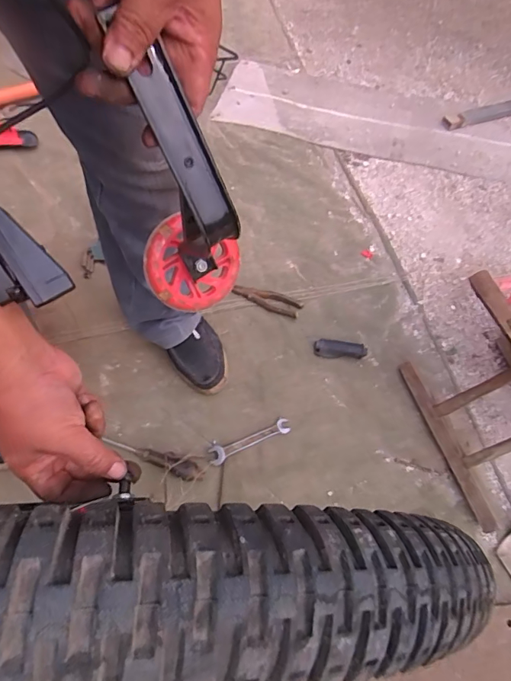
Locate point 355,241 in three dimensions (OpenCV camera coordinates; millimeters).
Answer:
(239, -239, 1051)

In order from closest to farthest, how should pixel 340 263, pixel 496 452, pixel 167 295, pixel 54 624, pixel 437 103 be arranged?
1. pixel 54 624
2. pixel 167 295
3. pixel 496 452
4. pixel 340 263
5. pixel 437 103

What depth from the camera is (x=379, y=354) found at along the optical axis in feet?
2.917

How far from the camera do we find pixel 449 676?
0.615 meters

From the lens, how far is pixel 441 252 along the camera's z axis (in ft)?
3.411

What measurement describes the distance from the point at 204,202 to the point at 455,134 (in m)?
1.198

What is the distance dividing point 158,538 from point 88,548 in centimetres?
1.9

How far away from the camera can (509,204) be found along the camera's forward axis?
111.7 centimetres

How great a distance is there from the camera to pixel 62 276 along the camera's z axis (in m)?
0.306

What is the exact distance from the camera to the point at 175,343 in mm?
838

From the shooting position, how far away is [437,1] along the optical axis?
5.271ft

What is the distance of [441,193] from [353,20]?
79.9 centimetres

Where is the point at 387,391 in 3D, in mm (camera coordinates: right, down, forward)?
(260, 101, 857)

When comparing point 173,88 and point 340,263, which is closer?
point 173,88

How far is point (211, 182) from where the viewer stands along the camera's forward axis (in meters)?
0.334

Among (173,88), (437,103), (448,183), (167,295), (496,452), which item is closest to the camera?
(173,88)

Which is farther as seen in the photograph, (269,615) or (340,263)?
(340,263)

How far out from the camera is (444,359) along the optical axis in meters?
0.895

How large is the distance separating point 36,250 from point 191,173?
0.403 feet

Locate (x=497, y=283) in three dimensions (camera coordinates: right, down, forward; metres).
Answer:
(0.346, -0.081, 0.625)

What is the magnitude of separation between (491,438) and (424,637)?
0.751 m

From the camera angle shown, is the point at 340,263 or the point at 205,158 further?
the point at 340,263

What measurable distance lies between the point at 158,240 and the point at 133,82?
0.189m
